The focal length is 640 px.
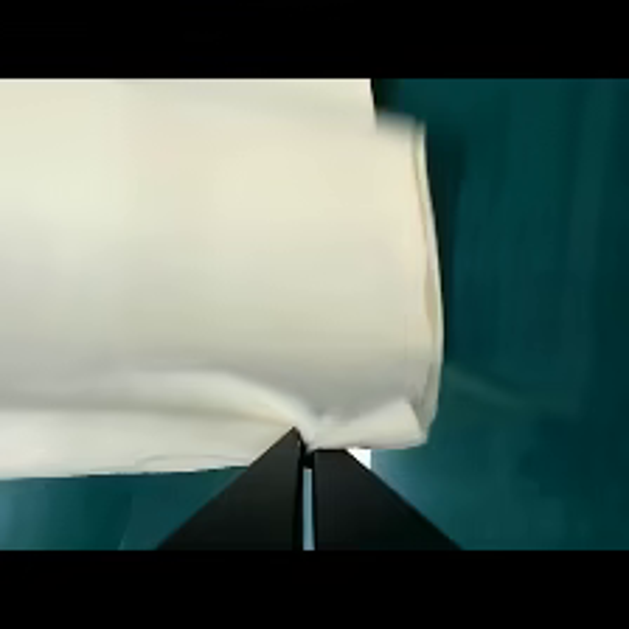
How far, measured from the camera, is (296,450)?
5.85 inches

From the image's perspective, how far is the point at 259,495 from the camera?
0.405ft

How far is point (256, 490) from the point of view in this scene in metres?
0.13

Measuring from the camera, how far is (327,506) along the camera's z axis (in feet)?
0.41

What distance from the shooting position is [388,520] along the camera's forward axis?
11.2cm

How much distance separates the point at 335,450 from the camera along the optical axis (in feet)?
0.49

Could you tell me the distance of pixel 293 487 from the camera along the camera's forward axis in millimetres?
131

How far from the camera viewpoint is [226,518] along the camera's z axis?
11.5 cm
